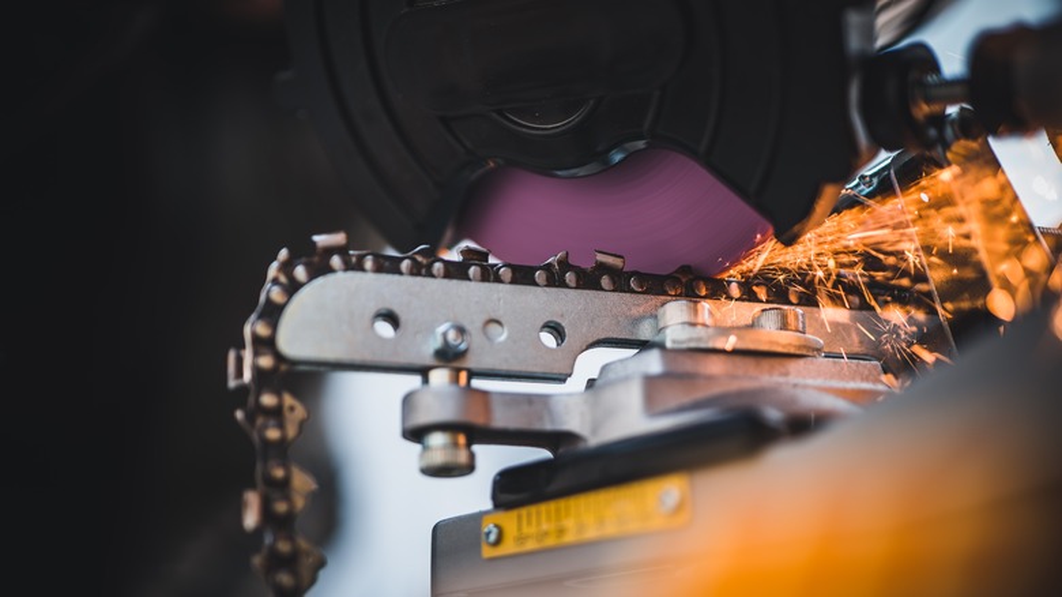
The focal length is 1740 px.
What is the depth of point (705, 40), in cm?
46.1
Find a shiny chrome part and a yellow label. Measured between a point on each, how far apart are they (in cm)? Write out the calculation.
Shiny chrome part: pixel (522, 319), depth ≈ 47.1 cm
Yellow label: pixel (590, 517), depth ≈ 43.0 cm
Gap across the image ≈ 5.1 cm
Depth gap = 47.1 - 43.0 = 4.1 cm
Distance = sqrt(gap across the image^2 + depth gap^2) = sqrt(5.1^2 + 4.1^2) = 6.5 cm
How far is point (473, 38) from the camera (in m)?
0.480
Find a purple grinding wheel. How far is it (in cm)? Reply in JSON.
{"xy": [616, 217], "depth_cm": 50.9}
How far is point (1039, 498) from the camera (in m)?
0.347
